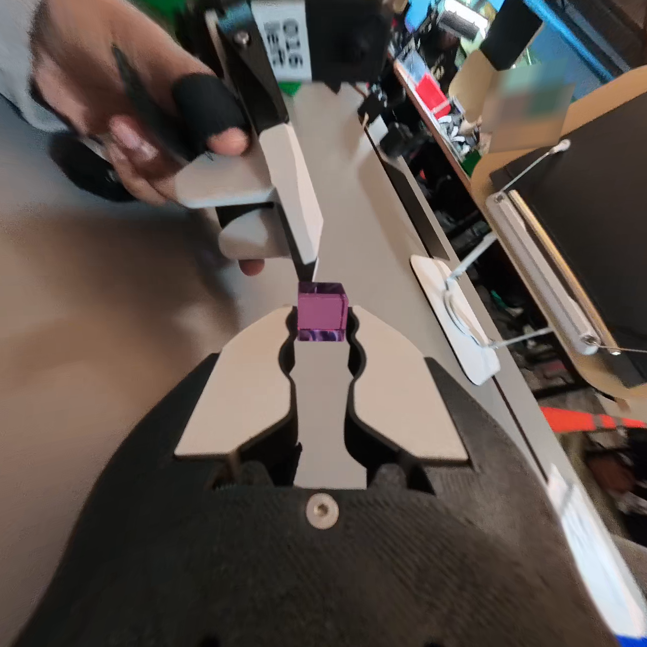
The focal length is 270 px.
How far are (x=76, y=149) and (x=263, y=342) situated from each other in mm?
160

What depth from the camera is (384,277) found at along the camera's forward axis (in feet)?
1.180

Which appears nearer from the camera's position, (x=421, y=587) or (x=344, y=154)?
(x=421, y=587)

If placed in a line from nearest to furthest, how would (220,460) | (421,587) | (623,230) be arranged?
(421,587) < (220,460) < (623,230)

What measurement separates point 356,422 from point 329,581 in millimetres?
34

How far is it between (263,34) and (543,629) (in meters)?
0.257

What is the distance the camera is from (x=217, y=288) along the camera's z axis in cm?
19.1

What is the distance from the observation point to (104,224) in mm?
161

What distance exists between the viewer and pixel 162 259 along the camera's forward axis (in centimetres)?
17.5

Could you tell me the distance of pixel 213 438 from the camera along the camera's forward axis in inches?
2.63

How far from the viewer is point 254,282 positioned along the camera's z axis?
0.215 m

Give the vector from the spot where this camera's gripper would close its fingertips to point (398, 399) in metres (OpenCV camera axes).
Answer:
(0.022, 0.029, -0.067)

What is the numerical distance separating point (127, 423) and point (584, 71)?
801.3 cm

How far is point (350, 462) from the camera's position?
20.0 centimetres

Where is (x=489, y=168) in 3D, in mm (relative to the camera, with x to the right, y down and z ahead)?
(217, -201, 354)

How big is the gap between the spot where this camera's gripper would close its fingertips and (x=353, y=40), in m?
0.164

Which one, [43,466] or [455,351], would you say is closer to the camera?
[43,466]

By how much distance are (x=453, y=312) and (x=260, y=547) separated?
18.03 inches

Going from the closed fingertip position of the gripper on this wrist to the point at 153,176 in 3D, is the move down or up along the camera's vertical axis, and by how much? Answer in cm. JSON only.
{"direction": "up", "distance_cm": 7.3}

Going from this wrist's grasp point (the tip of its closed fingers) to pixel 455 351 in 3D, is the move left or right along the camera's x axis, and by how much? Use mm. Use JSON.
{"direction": "right", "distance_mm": 192}

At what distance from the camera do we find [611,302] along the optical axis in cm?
28.8

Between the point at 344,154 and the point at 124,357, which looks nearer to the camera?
the point at 124,357

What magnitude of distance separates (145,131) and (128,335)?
0.101 m

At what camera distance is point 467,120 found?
5.493 ft

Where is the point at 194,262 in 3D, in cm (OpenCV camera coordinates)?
(-9.0, -4.3, 18.9)

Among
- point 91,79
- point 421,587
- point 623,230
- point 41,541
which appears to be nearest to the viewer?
point 421,587

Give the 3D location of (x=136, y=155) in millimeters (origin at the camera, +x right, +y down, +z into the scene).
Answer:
(-95, -86, 139)
